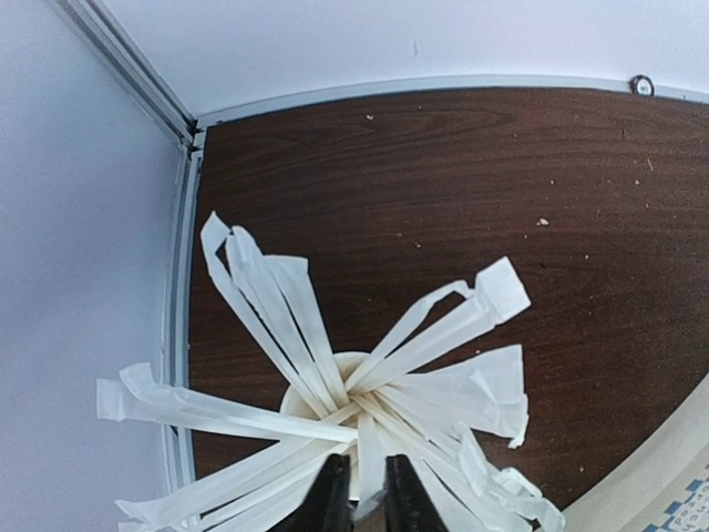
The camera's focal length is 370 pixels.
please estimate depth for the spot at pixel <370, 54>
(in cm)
The camera is 37.2 cm from the spot at pixel <370, 54>.
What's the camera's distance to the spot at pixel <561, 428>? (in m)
0.281 m, roughly.
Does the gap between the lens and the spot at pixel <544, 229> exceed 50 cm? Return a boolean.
False
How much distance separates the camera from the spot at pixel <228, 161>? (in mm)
I'd estimate 392 mm.
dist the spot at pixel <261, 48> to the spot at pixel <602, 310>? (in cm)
My estimate is 44.3 cm.
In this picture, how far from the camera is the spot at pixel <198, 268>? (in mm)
It's 360 mm away.
